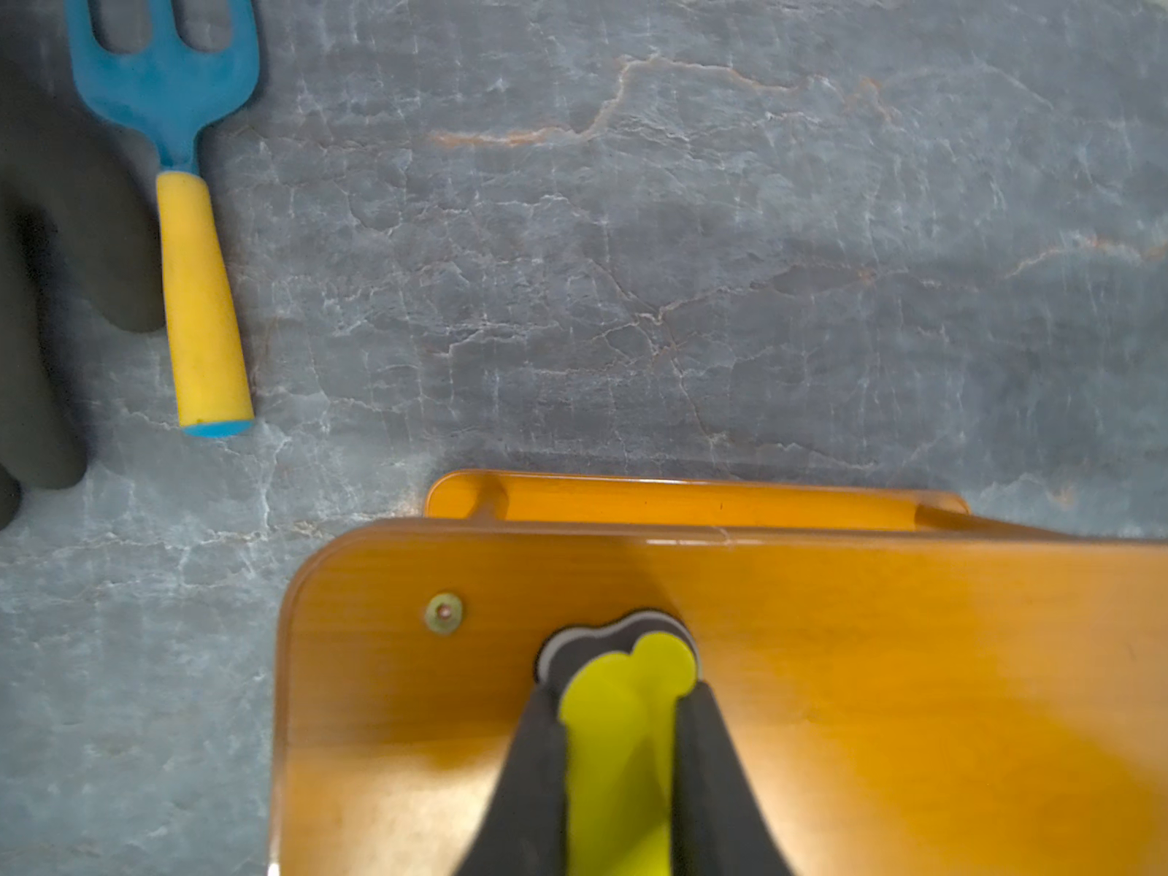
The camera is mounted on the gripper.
**Question:** how long is the yellow handle seen at column 203, row 330 actually, not in the image
[centimeters] Answer in a sentence.
**Answer:** Physically, the yellow handle seen at column 203, row 330 is about 10.3 cm in length.

**Question:** The yellow handle seen at column 203, row 330 is how far from the camera, in centimeters? Answer in a sentence.
**Answer:** The yellow handle seen at column 203, row 330 appears at a camera distance of 19.9 cm.

